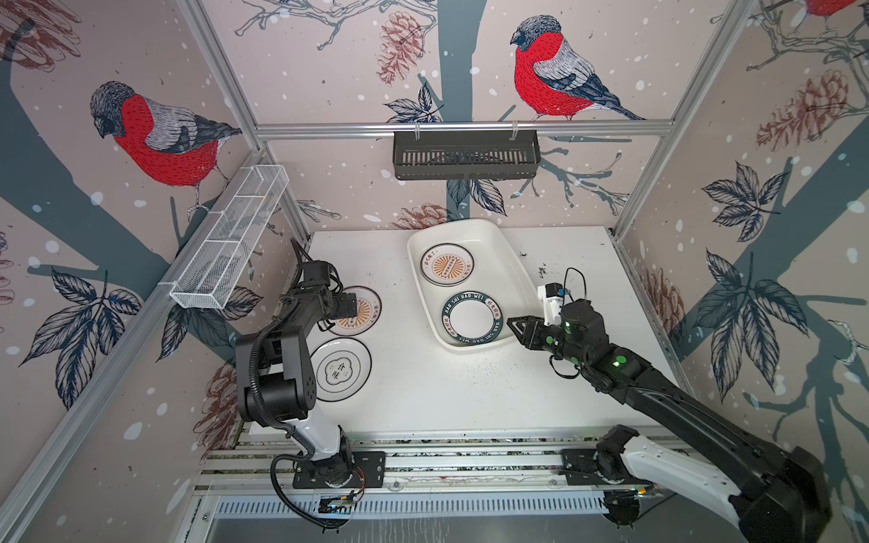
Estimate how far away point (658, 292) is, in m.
1.043
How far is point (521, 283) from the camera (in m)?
1.023
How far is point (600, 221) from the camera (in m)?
1.239
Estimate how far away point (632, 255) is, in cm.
121.1
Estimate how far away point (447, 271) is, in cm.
109.9
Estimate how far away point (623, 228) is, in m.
1.226
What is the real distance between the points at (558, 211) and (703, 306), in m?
0.538
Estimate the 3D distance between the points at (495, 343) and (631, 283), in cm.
55.8
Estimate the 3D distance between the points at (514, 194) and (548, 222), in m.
0.190
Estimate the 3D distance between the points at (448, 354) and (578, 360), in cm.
39.8
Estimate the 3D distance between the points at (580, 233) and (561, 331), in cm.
66.9
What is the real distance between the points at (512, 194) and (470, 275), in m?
0.336
